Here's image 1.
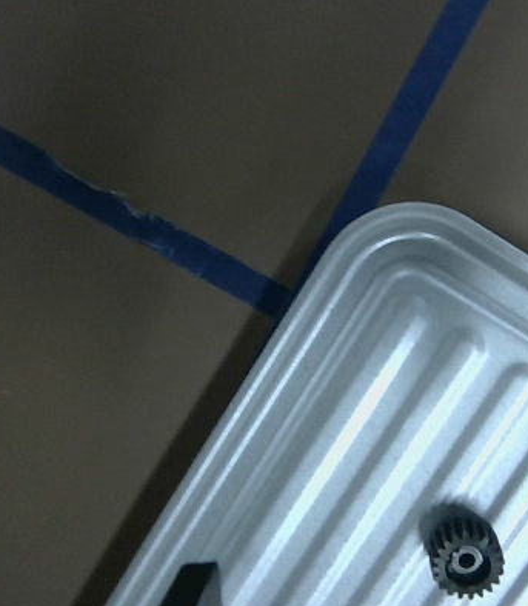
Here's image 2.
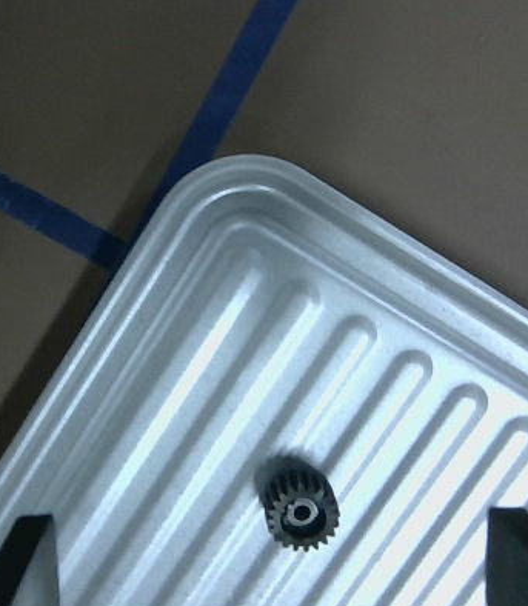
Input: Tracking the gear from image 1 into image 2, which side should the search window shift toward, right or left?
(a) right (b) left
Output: (b) left
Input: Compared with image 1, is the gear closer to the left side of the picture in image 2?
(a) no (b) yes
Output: (b) yes
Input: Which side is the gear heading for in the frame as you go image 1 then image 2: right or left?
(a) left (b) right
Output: (a) left
